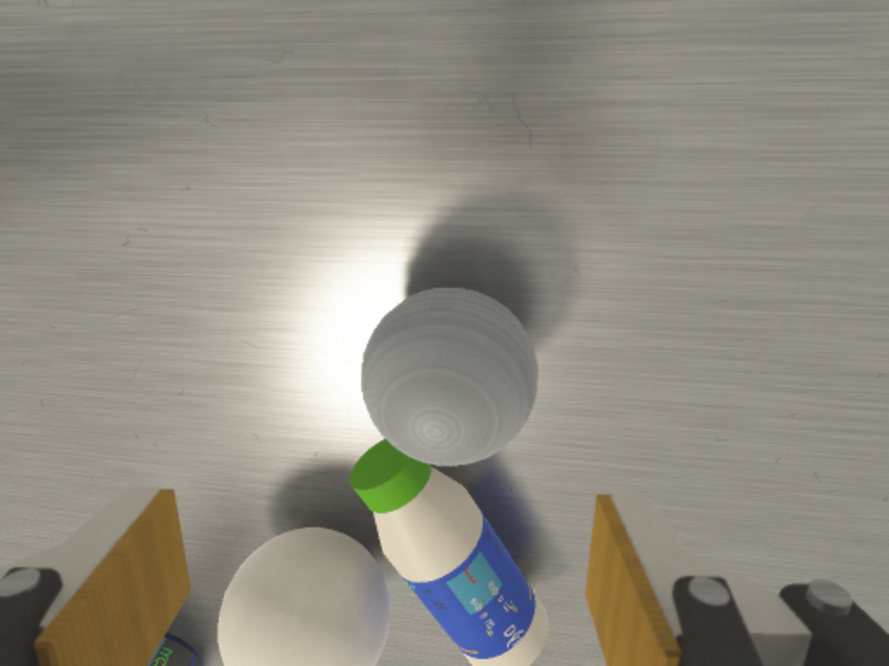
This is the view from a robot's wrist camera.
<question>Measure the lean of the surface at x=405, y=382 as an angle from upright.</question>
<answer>55 degrees</answer>
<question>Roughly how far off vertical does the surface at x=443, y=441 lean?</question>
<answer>81 degrees</answer>
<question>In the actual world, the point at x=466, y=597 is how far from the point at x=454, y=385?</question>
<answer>4.5 inches</answer>
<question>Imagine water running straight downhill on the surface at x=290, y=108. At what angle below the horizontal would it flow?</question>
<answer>0 degrees</answer>
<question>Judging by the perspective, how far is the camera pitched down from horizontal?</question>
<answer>59 degrees</answer>
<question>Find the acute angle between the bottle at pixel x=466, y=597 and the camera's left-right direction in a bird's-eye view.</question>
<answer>61 degrees</answer>
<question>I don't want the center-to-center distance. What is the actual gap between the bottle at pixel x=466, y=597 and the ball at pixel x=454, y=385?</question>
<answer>0.6 inches</answer>
